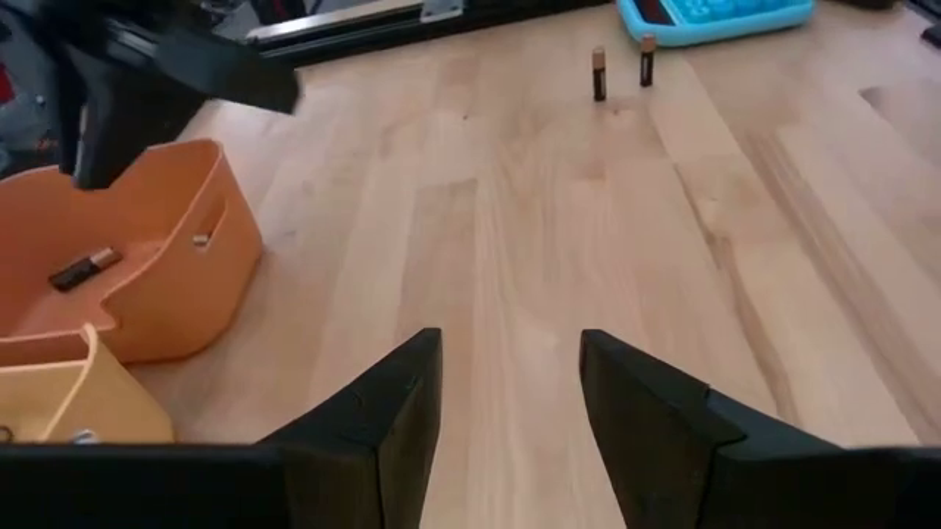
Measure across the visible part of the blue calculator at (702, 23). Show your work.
Physical span: about 14.6 cm
Edges: (627, 23), (800, 23)
Span in the image = 800 - 627 = 173 px
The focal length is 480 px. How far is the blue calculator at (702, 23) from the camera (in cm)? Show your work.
Depth = focal length * physical span / span in the image = 480 * 14.6 / 173 = 40.5 cm
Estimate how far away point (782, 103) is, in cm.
35.1
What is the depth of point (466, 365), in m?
0.257
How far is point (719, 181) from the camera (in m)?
0.311
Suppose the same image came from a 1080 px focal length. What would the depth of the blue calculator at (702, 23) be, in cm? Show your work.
Depth = focal length * physical span / span in the image = 1080 * 14.6 / 173 = 91.1 cm
